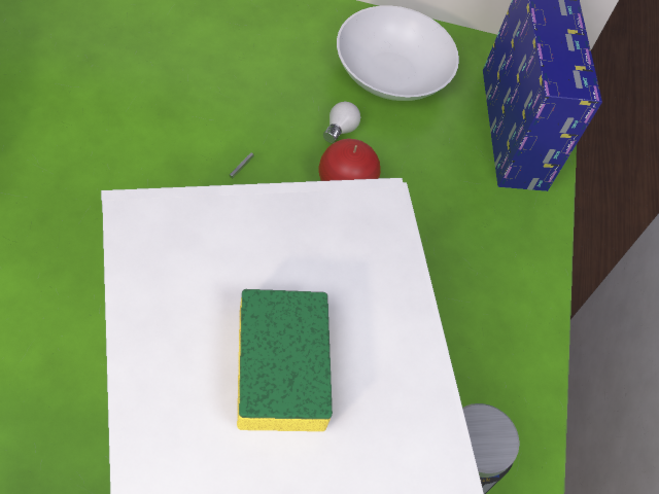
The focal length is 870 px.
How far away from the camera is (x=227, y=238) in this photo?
0.700m

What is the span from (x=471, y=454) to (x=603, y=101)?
1.786 m

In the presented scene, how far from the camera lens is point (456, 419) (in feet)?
2.119

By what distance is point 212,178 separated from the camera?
0.989 m

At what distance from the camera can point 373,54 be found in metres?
1.124

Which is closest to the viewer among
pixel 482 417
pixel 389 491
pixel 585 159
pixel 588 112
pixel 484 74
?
pixel 389 491

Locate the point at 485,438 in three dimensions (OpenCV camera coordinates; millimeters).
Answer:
(130, 160, 724)

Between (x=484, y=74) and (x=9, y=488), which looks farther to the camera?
(x=484, y=74)

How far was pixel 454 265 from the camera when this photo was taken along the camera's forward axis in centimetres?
97.4

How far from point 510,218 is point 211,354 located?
19.42 inches

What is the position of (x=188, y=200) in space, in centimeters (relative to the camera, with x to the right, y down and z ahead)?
(-11.5, -3.8, 71.4)

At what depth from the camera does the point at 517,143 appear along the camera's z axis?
0.983 m

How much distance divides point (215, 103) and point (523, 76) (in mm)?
363

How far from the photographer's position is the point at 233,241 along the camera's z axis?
2.295ft

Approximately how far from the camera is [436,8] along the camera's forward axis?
1.167m

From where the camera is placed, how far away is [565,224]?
1.027 metres

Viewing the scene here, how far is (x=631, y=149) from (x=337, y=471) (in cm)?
176.0

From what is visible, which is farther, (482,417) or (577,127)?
(577,127)

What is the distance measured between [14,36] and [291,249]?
0.562m

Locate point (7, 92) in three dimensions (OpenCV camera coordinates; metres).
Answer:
(-0.374, -0.180, 1.011)

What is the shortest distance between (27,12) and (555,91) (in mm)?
648

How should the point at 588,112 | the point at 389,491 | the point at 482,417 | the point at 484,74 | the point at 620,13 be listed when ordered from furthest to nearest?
the point at 620,13 → the point at 484,74 → the point at 588,112 → the point at 482,417 → the point at 389,491

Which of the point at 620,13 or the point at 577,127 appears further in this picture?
the point at 620,13
